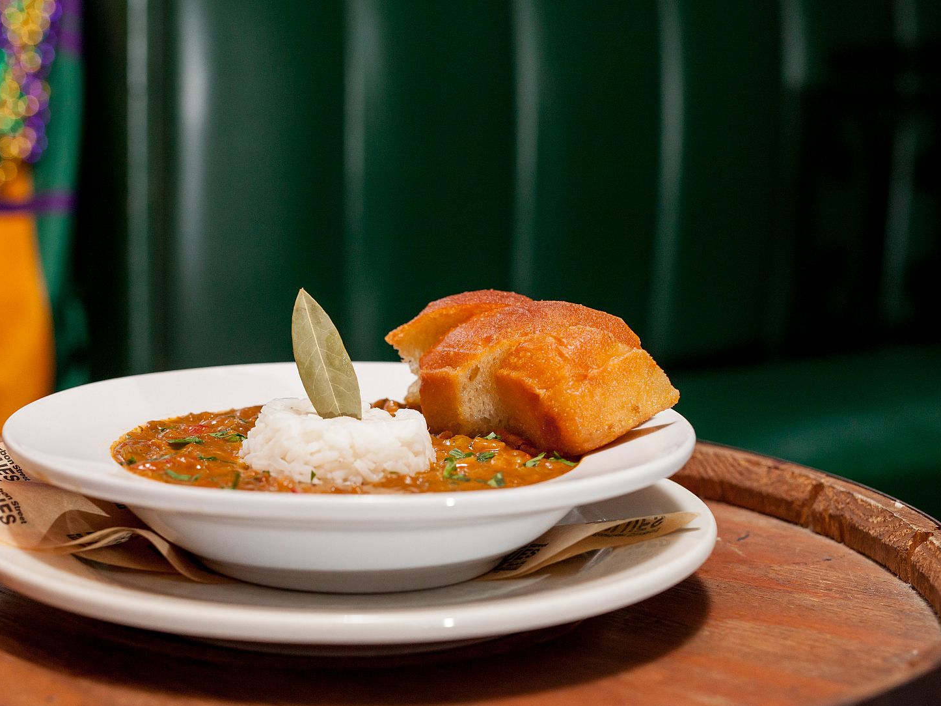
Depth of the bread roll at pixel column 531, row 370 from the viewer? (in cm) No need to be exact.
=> 70 centimeters
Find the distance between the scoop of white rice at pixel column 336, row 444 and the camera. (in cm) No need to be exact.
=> 64 centimeters
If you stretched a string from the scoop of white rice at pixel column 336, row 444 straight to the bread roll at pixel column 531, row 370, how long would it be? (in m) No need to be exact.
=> 0.10 meters
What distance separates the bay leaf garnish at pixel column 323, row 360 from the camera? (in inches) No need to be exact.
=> 26 inches
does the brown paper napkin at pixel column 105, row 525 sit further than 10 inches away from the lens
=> yep
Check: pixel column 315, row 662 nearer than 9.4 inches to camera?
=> nope
